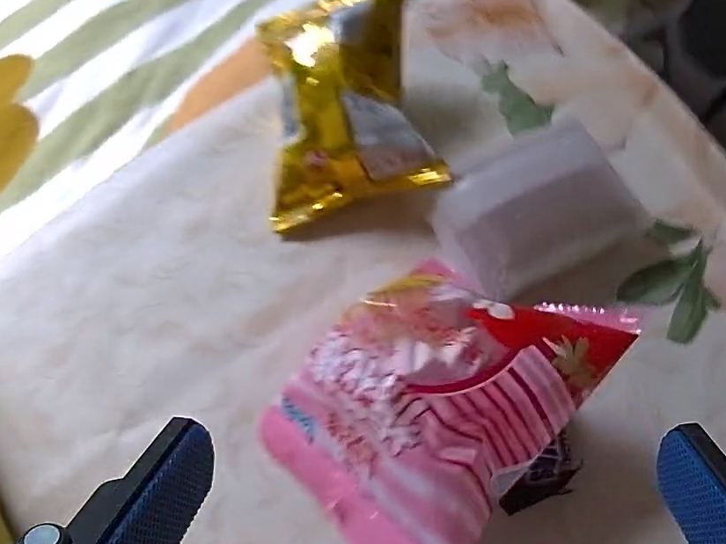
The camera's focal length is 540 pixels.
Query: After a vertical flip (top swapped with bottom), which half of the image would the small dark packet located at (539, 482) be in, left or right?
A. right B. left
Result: A
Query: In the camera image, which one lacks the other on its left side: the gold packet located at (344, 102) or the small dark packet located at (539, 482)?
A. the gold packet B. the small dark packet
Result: A
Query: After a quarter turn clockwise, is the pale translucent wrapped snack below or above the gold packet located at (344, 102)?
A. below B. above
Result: A
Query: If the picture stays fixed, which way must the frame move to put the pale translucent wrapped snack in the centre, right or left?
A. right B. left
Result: A
